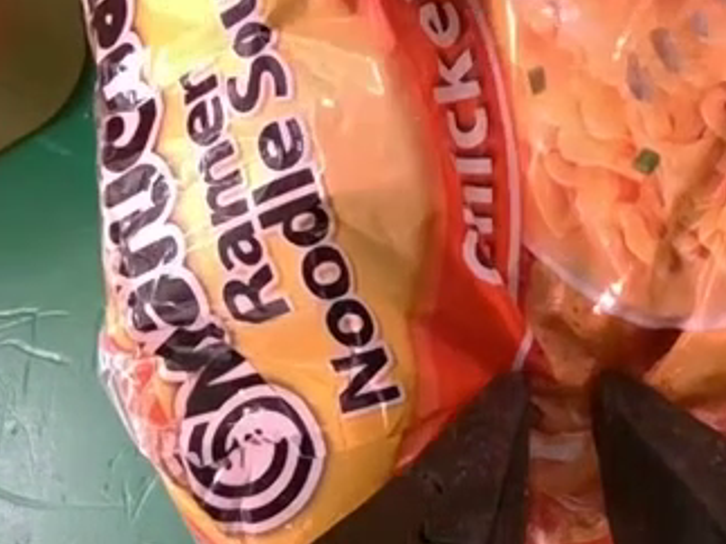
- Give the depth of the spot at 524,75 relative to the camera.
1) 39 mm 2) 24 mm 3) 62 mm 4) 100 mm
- 4) 100 mm
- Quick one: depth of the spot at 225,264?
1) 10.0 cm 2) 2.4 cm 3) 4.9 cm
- 1) 10.0 cm
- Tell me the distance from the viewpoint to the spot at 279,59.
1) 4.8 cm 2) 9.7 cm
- 2) 9.7 cm
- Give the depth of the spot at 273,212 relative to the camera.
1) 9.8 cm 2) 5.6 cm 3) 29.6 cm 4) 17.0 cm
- 1) 9.8 cm
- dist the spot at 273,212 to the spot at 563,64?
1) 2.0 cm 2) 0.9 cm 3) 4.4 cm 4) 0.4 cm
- 3) 4.4 cm
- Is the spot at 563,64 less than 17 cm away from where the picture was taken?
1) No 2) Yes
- 2) Yes
